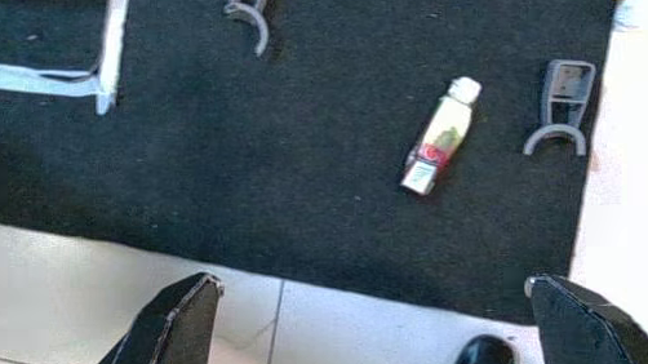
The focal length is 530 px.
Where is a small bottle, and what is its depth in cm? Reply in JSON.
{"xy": [438, 137], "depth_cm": 64.4}
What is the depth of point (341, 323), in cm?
66.6
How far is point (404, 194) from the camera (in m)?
0.653
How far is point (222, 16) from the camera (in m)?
0.664
